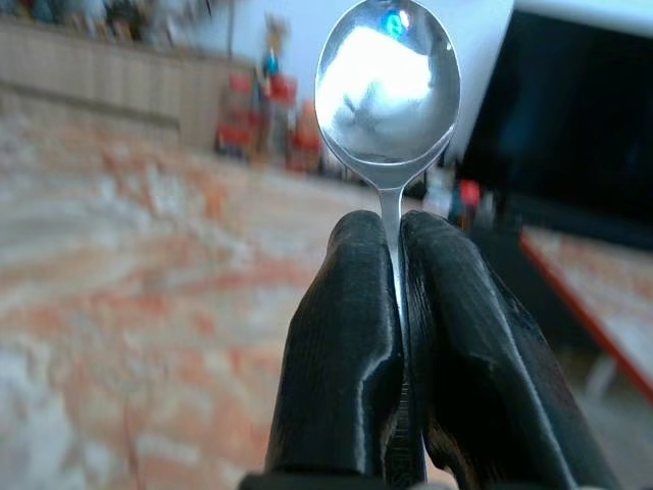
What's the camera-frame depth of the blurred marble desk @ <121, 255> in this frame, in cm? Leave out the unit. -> 41.9
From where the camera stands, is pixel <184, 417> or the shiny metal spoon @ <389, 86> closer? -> shiny metal spoon @ <389, 86>
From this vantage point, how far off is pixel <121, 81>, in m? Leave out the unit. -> 1.040
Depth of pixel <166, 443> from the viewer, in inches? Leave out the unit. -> 9.3
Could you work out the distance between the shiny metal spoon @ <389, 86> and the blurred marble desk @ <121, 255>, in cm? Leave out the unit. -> 38.4
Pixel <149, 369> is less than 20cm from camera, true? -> no
